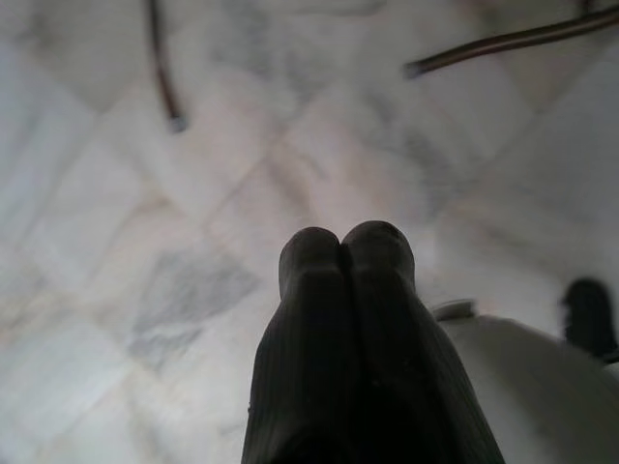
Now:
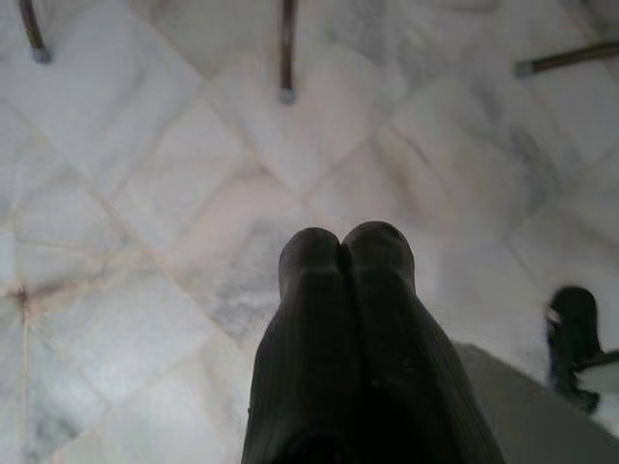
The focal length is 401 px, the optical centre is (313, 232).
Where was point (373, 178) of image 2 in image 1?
[271, 198]
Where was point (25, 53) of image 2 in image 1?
out of view
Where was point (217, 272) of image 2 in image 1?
[129, 307]
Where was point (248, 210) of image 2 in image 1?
[152, 242]
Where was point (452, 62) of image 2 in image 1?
[340, 70]
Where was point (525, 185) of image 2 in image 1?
[424, 190]
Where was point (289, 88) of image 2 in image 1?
[177, 116]
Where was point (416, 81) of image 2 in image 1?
[306, 94]
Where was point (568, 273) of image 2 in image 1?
[474, 276]
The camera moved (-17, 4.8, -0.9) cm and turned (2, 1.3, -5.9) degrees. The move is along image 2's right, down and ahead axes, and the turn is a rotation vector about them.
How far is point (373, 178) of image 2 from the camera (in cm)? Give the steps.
Match in image 1: (271, 198)
Lens distortion: small
With the camera's turn undone = (271, 198) rotated by (-2, -1.3, 5.9) degrees = (265, 207)
Shift in x = 265 - 373 = -108 px
Pixels from centre = 265 - 313 = -48 px
Depth = (focal length × move right - pixels from centre × move ahead) / shift = (401 × (-17) - (-48) × (-0.9)) / (-108) = (-6817 - 43.2) / (-108) = -6860.2 / (-108) = 63.5 cm
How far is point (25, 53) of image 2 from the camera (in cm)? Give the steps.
Match in image 1: out of view, so can't triangulate
Depth ≈ 70.1 cm
